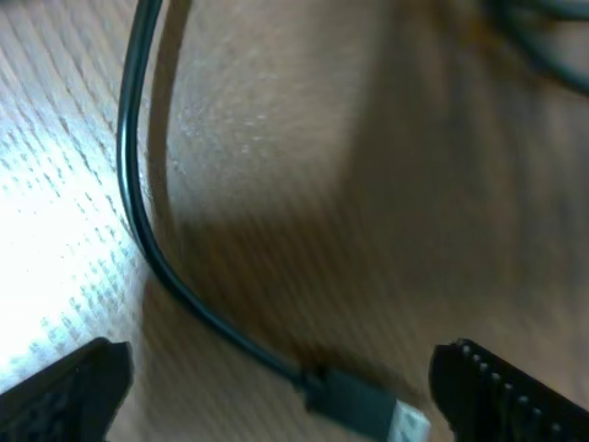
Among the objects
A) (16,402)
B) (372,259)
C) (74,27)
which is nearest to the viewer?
(16,402)

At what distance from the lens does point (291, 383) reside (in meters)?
0.120

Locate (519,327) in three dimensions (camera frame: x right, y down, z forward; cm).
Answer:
(7.4, 3.5, 13.3)

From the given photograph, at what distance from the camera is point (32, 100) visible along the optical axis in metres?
0.092

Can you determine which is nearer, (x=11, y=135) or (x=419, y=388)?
(x=11, y=135)

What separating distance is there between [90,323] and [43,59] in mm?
67

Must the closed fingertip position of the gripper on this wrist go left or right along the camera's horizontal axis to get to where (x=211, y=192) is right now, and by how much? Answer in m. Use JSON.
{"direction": "left", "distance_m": 0.018}

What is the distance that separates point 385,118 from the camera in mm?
110

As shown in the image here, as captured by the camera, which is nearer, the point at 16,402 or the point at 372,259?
the point at 16,402

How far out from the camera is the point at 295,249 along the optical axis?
0.112m

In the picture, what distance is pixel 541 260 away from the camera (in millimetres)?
129

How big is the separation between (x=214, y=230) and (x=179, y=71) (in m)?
0.041

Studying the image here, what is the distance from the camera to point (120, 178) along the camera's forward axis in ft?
0.322

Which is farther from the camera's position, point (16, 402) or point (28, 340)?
point (28, 340)

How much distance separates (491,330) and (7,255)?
0.469 ft

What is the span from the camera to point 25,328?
102 mm

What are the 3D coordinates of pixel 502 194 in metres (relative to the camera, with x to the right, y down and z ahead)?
(0.063, -0.008, 0.121)

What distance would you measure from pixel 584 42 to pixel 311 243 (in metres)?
0.098

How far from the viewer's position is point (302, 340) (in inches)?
4.66

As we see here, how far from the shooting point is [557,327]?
0.136m

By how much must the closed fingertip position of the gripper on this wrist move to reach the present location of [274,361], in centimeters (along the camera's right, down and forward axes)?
(-0.2, 0.7, 2.2)

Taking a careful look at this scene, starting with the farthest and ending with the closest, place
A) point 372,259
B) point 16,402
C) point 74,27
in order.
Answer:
point 372,259
point 74,27
point 16,402

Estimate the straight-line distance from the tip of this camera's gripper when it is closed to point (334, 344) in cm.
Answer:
3.0

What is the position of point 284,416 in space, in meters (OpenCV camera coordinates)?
(-0.003, 0.061, 0.123)

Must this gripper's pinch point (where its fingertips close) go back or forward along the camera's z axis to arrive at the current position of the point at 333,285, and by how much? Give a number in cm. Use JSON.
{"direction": "forward", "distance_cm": 2.2}

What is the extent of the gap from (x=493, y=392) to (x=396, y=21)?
3.56 inches

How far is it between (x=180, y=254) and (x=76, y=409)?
4.3cm
